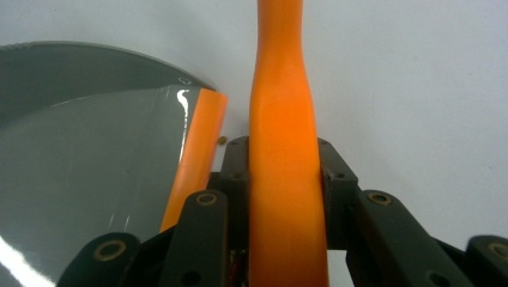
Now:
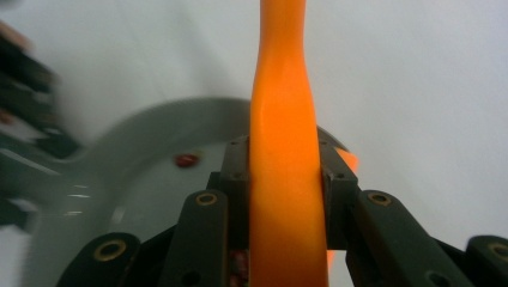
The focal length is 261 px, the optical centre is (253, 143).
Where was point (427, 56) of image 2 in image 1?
out of view
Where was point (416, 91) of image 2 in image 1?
hidden
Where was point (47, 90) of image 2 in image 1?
moved
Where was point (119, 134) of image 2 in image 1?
moved
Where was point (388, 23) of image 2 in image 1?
out of view
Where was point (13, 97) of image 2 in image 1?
out of view
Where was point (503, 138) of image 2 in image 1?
[368, 53]
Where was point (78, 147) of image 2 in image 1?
moved
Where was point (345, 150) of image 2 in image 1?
[215, 87]
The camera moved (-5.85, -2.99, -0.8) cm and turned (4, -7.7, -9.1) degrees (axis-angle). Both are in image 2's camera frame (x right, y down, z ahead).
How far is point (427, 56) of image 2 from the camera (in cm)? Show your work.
In image 1: out of view, so can't triangulate
Depth by eye ≈ 19.7 cm
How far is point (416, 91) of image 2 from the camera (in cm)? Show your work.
In image 1: hidden, so can't triangulate
Depth by eye ≈ 18.8 cm
